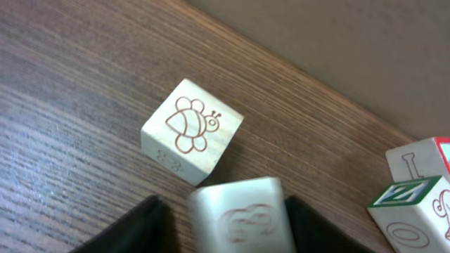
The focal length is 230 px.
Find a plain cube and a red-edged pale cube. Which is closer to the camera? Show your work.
Plain cube: pixel (188, 131), depth ~ 9.0 cm
Red-edged pale cube: pixel (418, 160), depth ~ 13.3 cm
Comparison: 9.0 < 13.3
Closer: plain cube
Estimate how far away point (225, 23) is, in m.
0.162
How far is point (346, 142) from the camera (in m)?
0.151
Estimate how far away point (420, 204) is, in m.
0.109
